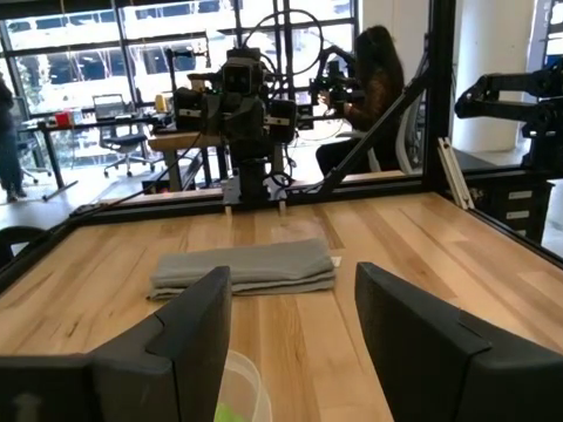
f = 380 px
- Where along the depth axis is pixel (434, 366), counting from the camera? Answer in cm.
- ~6.8 cm
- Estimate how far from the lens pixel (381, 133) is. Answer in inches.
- ~29.5 in
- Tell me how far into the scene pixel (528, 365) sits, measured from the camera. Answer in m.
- ~0.048 m
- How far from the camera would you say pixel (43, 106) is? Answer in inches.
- ~169.3 in
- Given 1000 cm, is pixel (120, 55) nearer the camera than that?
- yes
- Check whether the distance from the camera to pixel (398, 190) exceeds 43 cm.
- yes
